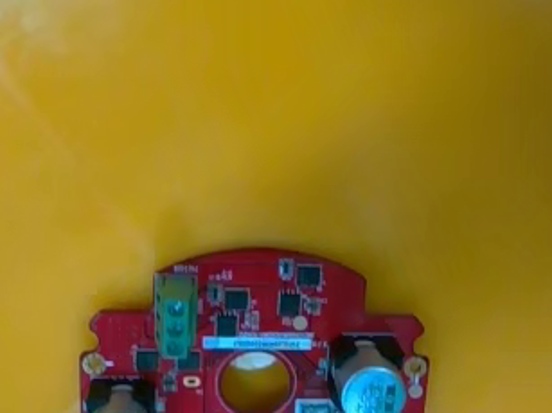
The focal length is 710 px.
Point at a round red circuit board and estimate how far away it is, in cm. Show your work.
Pixel: (254, 399)
Edges: (83, 402), (425, 402)
Span in the image = 425 - 83 = 342 px
True span: about 9.1 cm
Depth = focal length * true span / span in the image = 710 * 9.1 / 342 = 18.9 cm
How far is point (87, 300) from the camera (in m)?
0.18
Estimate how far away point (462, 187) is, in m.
0.17
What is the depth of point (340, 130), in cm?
16.7
